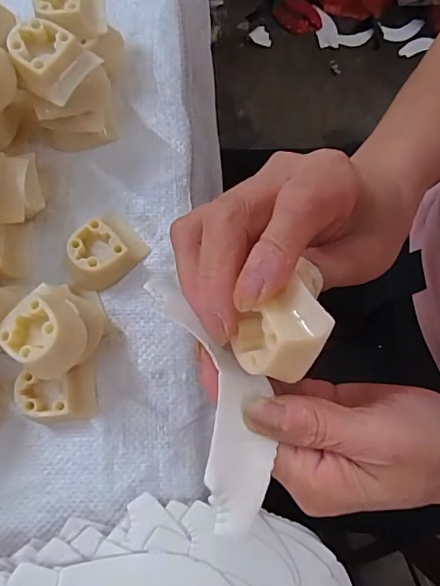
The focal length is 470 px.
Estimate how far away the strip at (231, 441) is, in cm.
19.0
